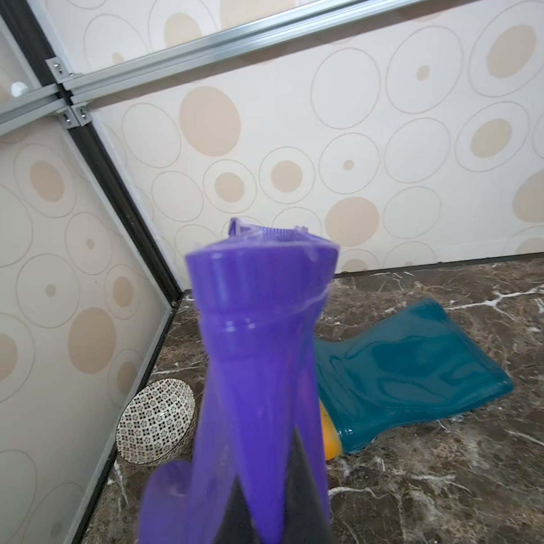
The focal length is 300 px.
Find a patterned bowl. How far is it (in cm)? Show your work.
Pixel: (157, 420)
Edge pixels: (155, 381), (155, 463)
Span in the image = 463 - 381 = 82 px
True span ≈ 11.0 cm
Distance from the camera = focal length * true span / span in the image = 300 * 11.0 / 82 = 40.2 cm
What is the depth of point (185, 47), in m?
0.42
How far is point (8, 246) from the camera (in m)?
0.41
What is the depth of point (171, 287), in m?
0.73
